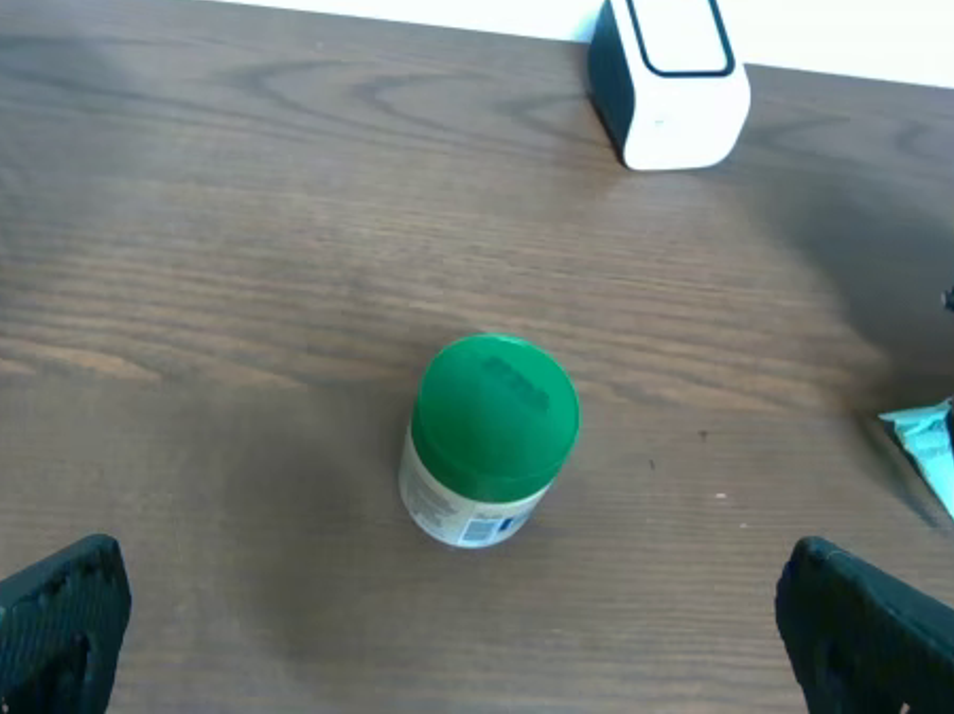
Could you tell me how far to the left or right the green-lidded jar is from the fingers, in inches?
Roughly 0.7 inches to the right.
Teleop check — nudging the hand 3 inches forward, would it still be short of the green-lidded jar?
Yes.
